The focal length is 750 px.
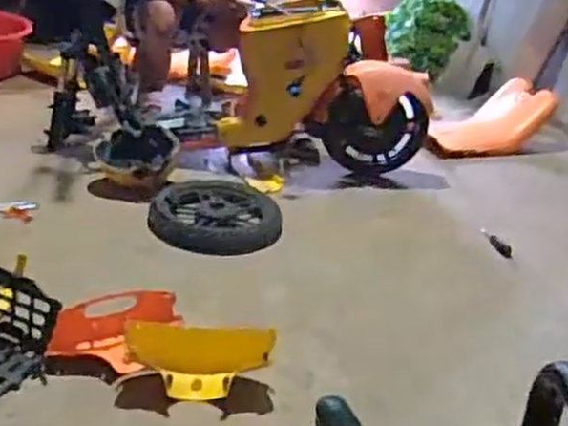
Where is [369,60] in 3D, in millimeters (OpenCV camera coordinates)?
(285, -505, 2493)

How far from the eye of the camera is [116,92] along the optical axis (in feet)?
8.220

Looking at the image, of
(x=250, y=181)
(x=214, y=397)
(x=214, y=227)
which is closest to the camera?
(x=214, y=397)

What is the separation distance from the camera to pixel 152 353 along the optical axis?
59.01 inches

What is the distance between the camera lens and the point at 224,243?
2.170m

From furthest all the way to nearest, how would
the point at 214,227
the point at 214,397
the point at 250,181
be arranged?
1. the point at 250,181
2. the point at 214,227
3. the point at 214,397

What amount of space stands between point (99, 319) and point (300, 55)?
119.3cm

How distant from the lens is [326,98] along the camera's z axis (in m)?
2.541

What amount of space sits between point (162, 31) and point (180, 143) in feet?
1.592

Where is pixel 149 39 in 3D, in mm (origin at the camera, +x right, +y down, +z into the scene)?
(-477, -614, 2670)

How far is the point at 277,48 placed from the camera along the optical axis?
2424 mm

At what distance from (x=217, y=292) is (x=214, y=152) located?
1.693ft

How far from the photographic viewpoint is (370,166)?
2.661m

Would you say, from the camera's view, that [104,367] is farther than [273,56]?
No

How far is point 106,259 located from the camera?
228.5cm

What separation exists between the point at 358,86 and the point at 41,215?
1089mm

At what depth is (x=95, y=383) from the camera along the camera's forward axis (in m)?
1.475

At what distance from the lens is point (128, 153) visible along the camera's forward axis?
238.9 centimetres

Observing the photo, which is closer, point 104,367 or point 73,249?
point 104,367

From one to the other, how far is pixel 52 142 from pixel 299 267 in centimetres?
95.1

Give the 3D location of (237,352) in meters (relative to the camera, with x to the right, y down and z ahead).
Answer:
(-0.093, 0.277, 1.492)

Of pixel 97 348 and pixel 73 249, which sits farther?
pixel 73 249

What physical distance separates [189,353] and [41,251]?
3.022 feet
